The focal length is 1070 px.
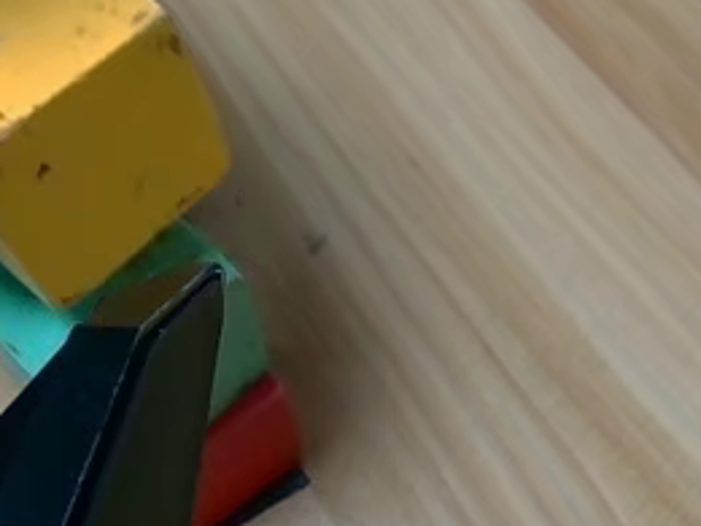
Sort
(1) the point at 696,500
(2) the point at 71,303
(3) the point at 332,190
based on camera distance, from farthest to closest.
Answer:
(3) the point at 332,190
(1) the point at 696,500
(2) the point at 71,303

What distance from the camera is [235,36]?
1.122ft

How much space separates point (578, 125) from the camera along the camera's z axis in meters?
0.311

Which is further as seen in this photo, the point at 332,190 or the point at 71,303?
the point at 332,190

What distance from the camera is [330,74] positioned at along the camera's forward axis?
33.1cm

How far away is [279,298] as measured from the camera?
28.6cm

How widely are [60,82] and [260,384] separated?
3.58 inches

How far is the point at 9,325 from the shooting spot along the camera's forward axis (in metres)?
0.202

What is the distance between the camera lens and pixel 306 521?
251 millimetres

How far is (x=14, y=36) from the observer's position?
0.581 ft

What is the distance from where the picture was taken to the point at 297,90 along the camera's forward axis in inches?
12.90

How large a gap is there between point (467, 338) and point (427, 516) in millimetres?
49

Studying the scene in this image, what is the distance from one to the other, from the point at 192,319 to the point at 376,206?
18.4 centimetres

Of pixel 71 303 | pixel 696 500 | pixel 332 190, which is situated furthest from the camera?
pixel 332 190

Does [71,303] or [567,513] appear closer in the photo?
[71,303]

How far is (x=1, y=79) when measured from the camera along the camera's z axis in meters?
0.171

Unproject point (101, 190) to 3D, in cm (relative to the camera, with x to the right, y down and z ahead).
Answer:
(-4.1, -1.2, 18.2)

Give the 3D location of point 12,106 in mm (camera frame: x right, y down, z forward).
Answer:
(-51, -24, 167)

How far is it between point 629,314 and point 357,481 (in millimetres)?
83

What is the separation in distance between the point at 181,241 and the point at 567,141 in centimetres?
14.1

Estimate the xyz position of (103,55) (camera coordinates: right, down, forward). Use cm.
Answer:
(-3.8, -3.3, 17.1)

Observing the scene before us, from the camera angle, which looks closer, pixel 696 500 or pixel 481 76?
pixel 696 500

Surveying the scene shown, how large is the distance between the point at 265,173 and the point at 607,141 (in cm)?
10.0
